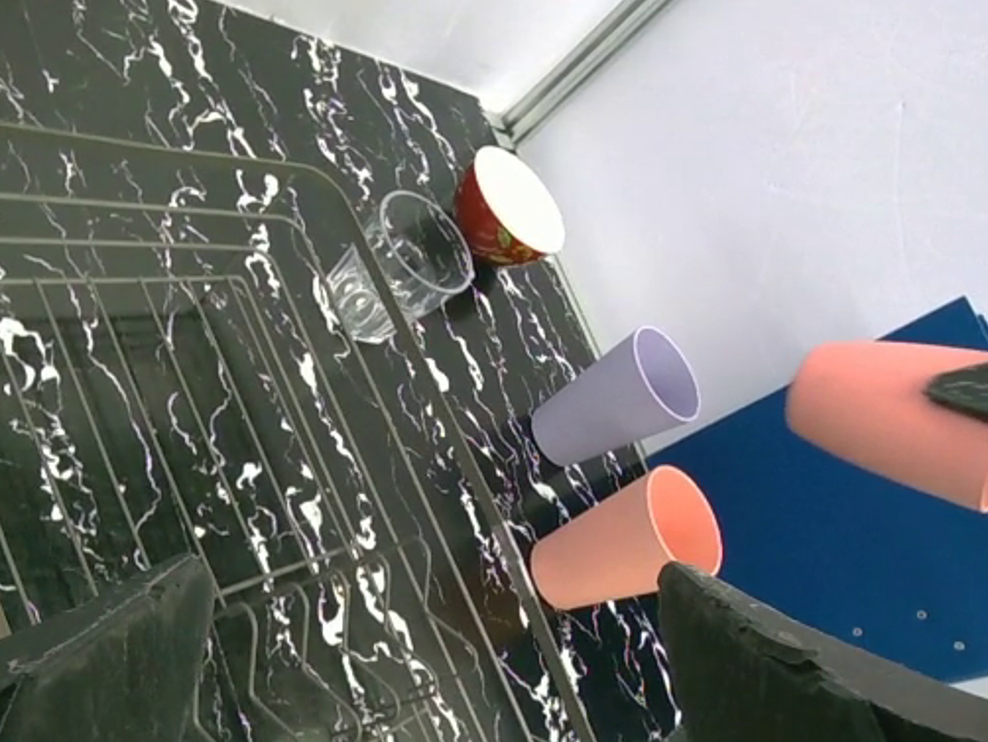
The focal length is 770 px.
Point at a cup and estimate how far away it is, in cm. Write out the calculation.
Position in the image: (508, 213)
Edge pixels: (476, 153), (530, 261)
Size in the image = sqrt((530 - 476)**2 + (261 - 153)**2) = 121 px
Physical size ~ 10.8 cm
Depth = focal length * physical size / size in the image = 770 * 10.8 / 121 = 68.7 cm
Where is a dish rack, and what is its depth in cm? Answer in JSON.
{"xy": [136, 382], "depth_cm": 44.7}
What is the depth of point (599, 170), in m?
0.894
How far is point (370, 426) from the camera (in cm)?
56.1
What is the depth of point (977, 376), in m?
0.352
